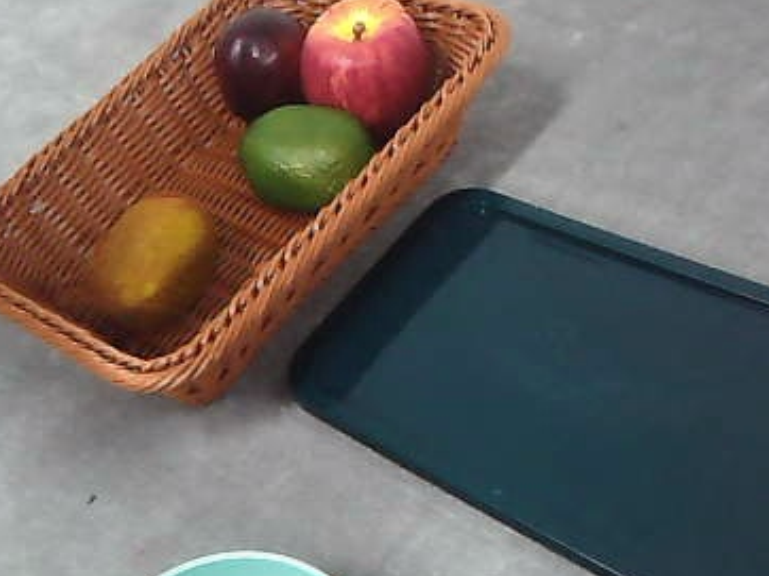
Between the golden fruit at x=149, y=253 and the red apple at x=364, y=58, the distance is 151 mm.
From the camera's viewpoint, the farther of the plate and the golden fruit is the golden fruit.
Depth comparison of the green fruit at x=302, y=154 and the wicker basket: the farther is the green fruit.
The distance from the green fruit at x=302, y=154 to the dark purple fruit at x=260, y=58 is 80 mm.
